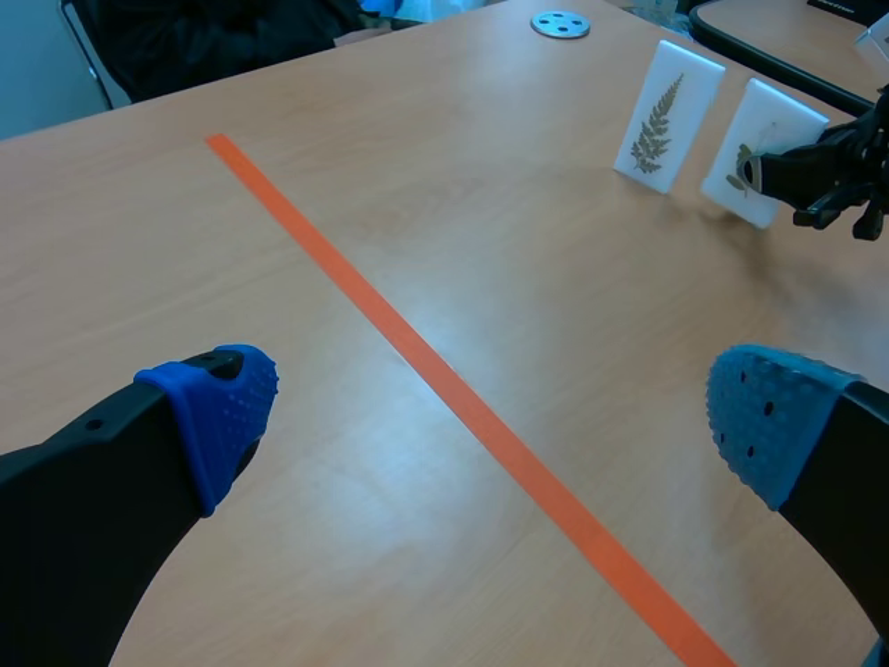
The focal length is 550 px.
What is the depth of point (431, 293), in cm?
39.8
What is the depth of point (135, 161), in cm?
47.1
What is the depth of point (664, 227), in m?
0.461
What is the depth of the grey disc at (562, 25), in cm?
72.1
